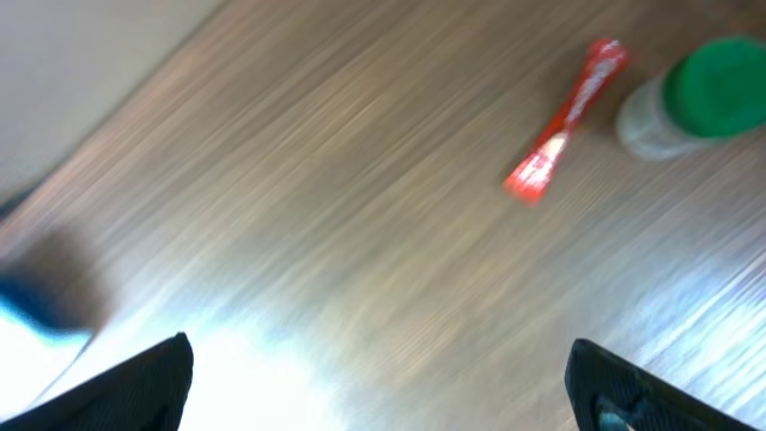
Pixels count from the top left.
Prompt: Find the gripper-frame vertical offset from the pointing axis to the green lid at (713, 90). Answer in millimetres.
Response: Up by 41 millimetres

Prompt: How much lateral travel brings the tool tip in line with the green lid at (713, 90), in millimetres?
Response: Right by 211 millimetres

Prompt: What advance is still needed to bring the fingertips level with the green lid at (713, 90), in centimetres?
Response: 18.5 centimetres

